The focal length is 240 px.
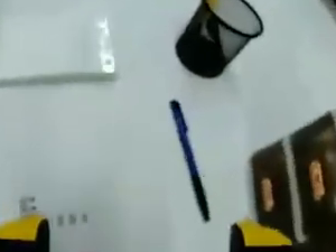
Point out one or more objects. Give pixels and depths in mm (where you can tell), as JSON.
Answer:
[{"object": "black mesh pen cup", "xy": [219, 32]}, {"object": "blue pen", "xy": [189, 159], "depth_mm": 263}]

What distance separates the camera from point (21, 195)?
0.186 metres

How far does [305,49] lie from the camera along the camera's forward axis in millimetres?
499

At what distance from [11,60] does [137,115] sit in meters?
0.158

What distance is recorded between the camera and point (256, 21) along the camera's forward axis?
27.3 centimetres

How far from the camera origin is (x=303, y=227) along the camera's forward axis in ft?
0.624

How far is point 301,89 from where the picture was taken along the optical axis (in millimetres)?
416

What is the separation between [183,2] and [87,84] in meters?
0.247

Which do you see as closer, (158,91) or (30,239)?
(30,239)

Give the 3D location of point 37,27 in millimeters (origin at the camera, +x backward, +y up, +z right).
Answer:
(-243, 121, -159)

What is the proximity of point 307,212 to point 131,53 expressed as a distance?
0.276 m

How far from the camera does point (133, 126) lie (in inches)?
10.08

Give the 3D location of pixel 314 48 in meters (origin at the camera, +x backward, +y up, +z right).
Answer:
(-0.531, 0.199, 0.401)

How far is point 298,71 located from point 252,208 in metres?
0.324

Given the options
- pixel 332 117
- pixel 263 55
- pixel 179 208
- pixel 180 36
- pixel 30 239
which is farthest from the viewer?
pixel 263 55

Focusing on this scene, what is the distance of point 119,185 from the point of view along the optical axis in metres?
0.226

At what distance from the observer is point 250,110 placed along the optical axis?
1.090ft

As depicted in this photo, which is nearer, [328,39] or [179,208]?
[179,208]
